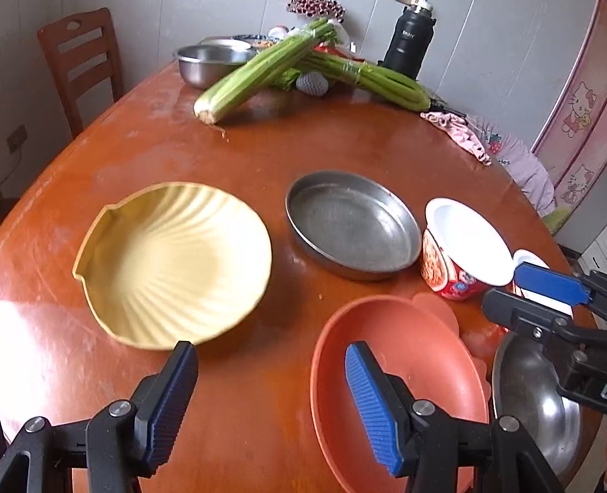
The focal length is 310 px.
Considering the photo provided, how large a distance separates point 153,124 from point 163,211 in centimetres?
21.0

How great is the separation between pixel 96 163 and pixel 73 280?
0.172 metres

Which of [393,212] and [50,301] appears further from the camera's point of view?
[393,212]

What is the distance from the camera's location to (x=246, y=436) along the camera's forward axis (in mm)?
156

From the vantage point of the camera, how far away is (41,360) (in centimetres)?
14.2

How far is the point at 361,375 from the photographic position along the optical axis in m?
0.097

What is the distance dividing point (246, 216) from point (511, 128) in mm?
1685

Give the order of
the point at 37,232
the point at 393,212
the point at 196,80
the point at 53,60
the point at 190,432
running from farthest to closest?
the point at 53,60
the point at 196,80
the point at 393,212
the point at 37,232
the point at 190,432

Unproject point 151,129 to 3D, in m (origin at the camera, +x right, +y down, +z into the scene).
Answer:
(-0.201, -0.163, 0.361)

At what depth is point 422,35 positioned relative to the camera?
2.027ft

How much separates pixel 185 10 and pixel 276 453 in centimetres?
130.3

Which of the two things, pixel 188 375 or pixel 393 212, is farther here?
pixel 393 212

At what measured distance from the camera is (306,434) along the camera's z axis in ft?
0.545

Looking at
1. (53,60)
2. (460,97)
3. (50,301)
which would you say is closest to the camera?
(50,301)

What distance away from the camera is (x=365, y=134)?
0.492 metres

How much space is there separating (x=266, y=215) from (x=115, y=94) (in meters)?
1.195

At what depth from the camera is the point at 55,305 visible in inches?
6.78

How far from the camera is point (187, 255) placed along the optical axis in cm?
23.0

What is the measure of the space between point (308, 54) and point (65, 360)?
0.609 meters

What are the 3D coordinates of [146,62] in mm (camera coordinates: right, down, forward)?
(-613, -770, 976)

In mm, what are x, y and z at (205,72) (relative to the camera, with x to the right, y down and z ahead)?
(-157, -299, 445)

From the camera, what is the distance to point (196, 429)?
151mm

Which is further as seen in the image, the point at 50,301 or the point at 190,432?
the point at 50,301
